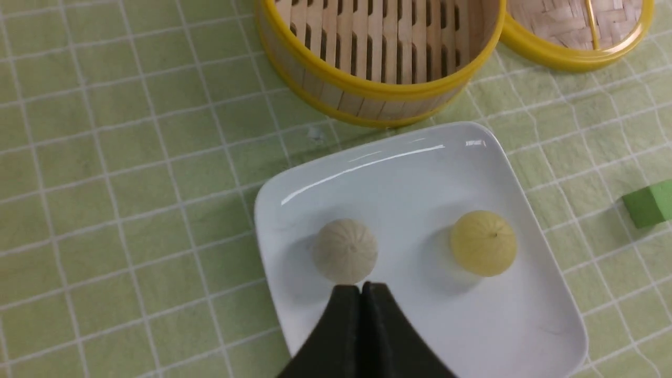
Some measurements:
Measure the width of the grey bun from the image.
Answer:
5.2 centimeters
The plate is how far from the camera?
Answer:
42.8 centimeters
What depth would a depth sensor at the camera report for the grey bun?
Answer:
36.4 centimeters
